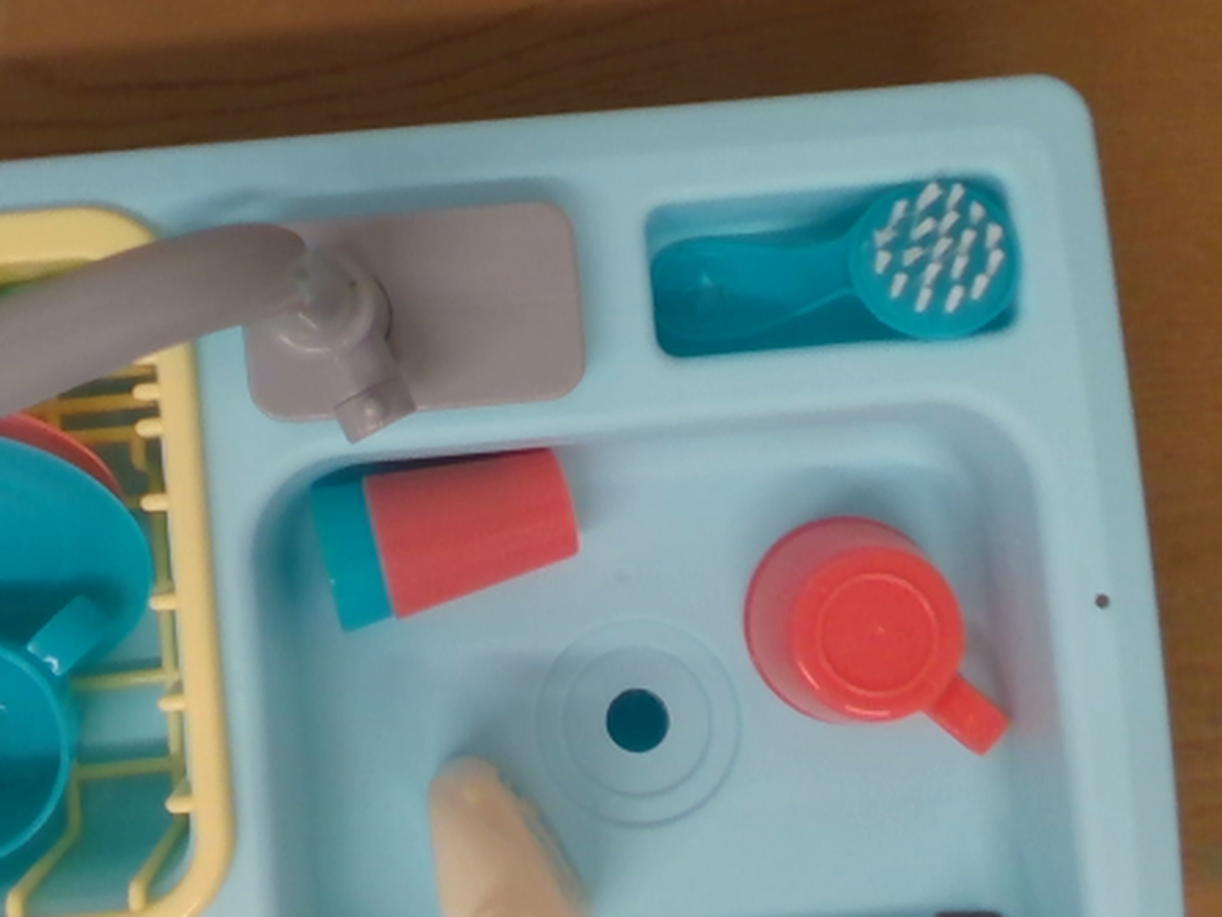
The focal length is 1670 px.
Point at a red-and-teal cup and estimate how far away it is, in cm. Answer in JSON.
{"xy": [446, 534], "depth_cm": 45.2}
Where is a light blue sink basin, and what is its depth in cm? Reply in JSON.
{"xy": [789, 479], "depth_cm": 48.5}
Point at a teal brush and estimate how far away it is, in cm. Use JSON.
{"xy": [929, 256], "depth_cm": 42.1}
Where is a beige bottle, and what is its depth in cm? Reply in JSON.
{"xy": [506, 879], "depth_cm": 40.4}
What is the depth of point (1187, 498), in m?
0.523
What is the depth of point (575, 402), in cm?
42.5
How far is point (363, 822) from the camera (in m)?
0.482
